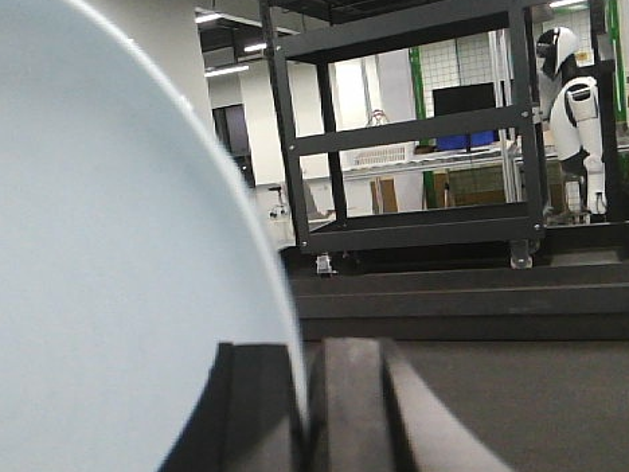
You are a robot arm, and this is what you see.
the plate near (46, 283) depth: 16.1 centimetres
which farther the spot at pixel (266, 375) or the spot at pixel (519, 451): the spot at pixel (519, 451)
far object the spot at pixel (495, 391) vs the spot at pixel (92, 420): the spot at pixel (495, 391)
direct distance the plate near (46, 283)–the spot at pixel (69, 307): 0.8 centimetres
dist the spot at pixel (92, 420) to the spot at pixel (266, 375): 7.8 centimetres
